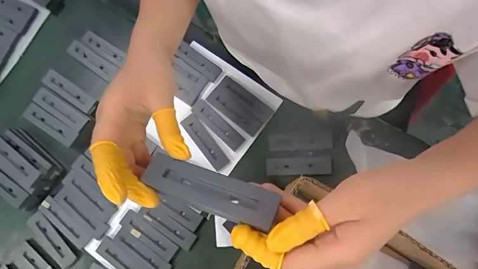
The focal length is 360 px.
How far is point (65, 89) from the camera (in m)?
0.648
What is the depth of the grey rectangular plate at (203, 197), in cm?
28.5
